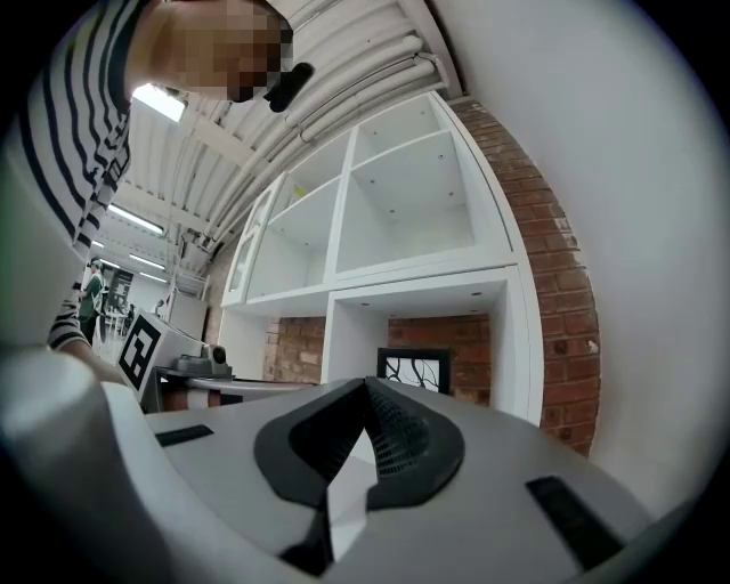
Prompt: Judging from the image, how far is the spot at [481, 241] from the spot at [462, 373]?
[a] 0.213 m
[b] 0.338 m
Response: b

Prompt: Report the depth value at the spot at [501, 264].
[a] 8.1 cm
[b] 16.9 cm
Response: b

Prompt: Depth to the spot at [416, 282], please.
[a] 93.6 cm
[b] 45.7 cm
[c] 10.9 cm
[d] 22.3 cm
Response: d

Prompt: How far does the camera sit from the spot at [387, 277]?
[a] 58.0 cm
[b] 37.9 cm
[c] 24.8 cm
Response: c

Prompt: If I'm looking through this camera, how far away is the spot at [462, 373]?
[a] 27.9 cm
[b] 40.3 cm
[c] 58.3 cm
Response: b

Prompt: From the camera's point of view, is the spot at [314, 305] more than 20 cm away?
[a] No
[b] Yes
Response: b

